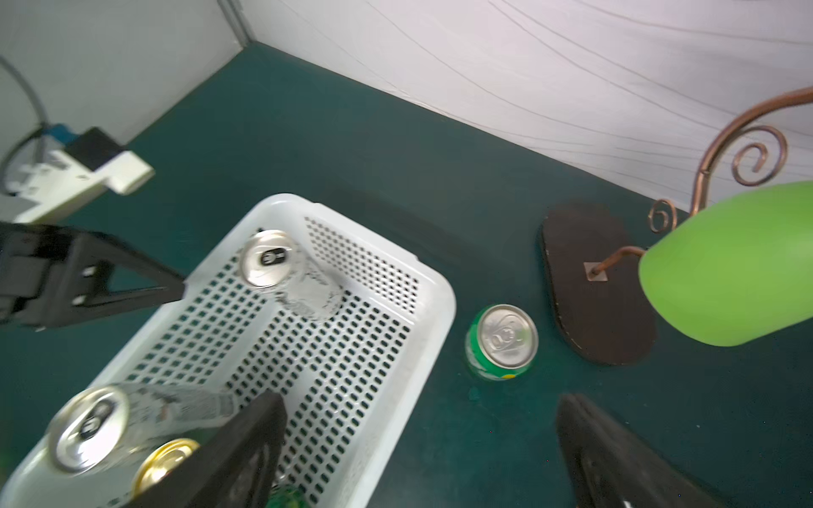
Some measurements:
<question>A bar sliding in from the left side of the image would reach which one last, the green can at (501, 337) or the silver can at (277, 269)?</question>
<answer>The green can.</answer>
<question>If I put my fingers on the left side of the silver can at (277, 269), from the camera's view, are they between the silver can at (277, 269) and the green can at (501, 337)?</question>
<answer>No.</answer>
